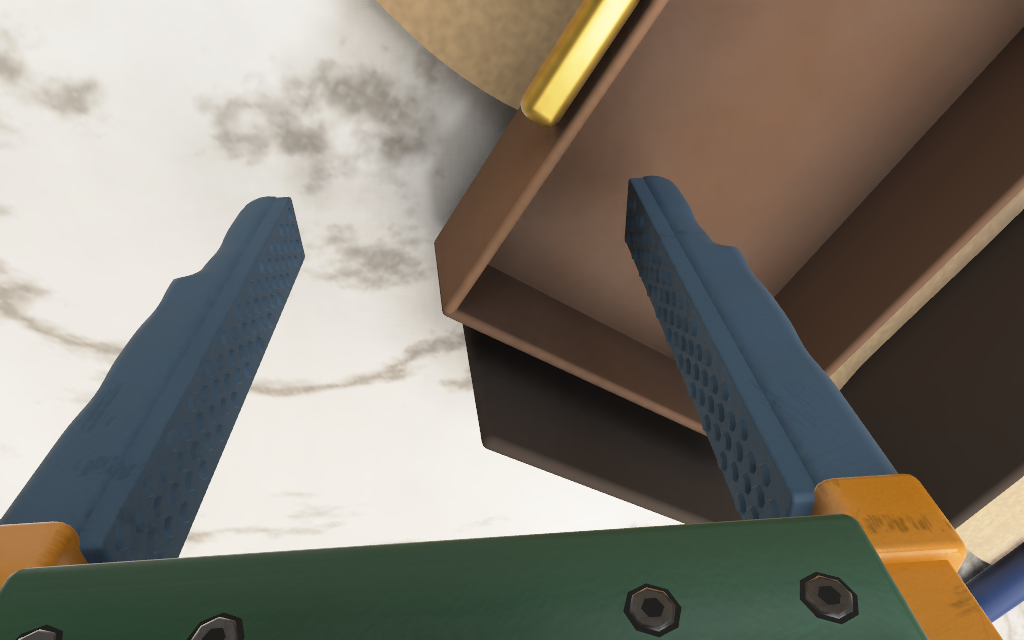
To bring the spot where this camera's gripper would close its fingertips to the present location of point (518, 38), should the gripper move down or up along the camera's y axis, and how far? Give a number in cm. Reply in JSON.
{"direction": "up", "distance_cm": 4.6}

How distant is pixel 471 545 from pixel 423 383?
171mm

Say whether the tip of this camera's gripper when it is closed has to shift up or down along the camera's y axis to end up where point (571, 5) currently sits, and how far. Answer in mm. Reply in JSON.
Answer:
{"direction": "up", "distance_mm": 54}

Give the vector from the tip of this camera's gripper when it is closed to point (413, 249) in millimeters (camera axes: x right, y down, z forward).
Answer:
(-18, 4, 37)

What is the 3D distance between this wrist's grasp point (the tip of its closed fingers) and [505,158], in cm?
1.9

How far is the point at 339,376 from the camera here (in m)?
0.23

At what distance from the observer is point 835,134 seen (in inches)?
7.54

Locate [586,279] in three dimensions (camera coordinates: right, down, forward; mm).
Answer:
(23, -12, 206)

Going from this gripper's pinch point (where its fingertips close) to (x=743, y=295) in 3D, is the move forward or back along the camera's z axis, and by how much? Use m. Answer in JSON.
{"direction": "back", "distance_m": 0.051}

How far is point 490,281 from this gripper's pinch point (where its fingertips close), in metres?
0.03

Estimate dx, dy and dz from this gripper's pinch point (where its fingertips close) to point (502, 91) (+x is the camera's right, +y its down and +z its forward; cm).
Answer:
(1.0, -3.4, 0.9)

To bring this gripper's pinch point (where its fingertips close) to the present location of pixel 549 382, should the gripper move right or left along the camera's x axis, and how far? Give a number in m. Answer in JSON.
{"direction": "right", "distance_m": 0.023}

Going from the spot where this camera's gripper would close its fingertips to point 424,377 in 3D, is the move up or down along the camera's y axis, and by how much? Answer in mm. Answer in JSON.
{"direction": "down", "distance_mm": 45}

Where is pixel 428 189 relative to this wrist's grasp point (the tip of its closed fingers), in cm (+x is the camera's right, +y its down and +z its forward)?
(-1.2, -1.3, 2.8)

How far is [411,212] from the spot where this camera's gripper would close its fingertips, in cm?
3.6

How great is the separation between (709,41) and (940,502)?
15.5cm

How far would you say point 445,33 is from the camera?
167 millimetres

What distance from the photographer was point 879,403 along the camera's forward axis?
0.24 m

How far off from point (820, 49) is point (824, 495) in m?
0.14

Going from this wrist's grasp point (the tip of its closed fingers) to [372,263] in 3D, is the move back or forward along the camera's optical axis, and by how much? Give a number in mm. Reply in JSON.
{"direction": "forward", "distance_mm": 38}
